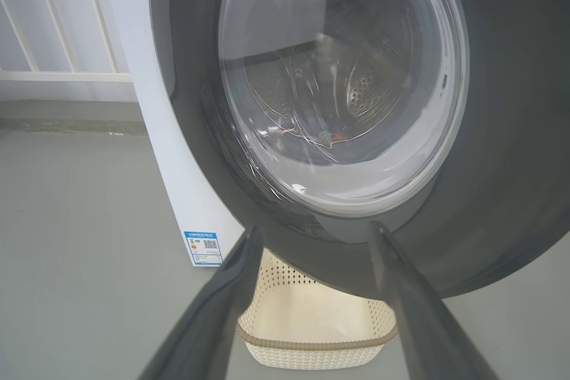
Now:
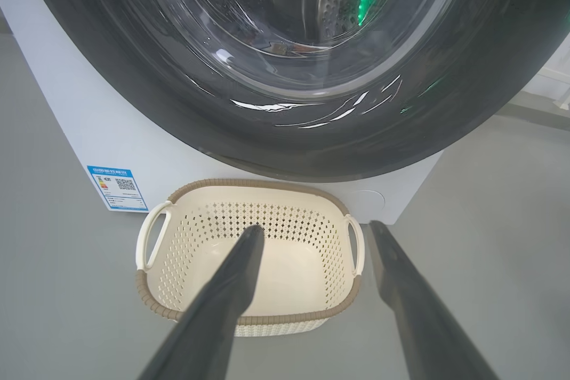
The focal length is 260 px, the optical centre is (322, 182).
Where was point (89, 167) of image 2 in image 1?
[186, 232]
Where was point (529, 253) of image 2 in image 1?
[568, 290]
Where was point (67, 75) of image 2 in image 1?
[185, 169]
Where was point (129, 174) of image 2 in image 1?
[214, 236]
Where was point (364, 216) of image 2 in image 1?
hidden
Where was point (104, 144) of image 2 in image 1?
[200, 214]
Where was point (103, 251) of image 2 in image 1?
[190, 300]
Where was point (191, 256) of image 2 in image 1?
[259, 302]
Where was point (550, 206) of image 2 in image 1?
out of view
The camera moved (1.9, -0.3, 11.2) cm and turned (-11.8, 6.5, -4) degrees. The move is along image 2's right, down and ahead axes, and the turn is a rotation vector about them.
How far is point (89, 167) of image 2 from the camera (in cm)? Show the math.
Match in image 1: (186, 232)
Lens distortion: too large to triangulate
Depth by eye ≈ 38.4 cm
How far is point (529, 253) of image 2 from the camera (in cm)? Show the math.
Match in image 1: (568, 290)
Lens distortion: too large to triangulate
Depth by eye ≈ 60.9 cm
